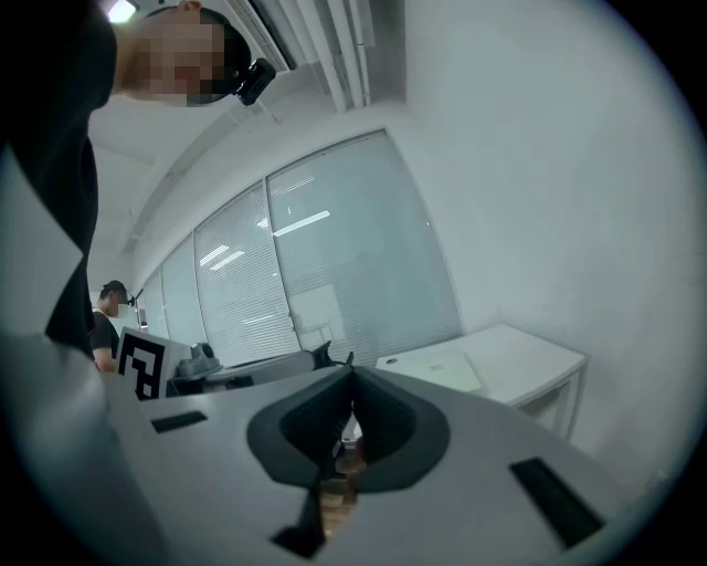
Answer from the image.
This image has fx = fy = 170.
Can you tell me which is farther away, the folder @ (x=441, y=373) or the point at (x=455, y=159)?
the point at (x=455, y=159)
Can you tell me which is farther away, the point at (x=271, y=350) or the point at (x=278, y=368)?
the point at (x=271, y=350)
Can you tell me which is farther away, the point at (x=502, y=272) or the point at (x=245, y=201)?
the point at (x=245, y=201)
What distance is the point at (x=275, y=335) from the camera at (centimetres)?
113.2 cm
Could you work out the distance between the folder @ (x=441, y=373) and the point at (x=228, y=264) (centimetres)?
166.2 cm
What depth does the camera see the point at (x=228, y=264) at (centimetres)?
123.3 cm
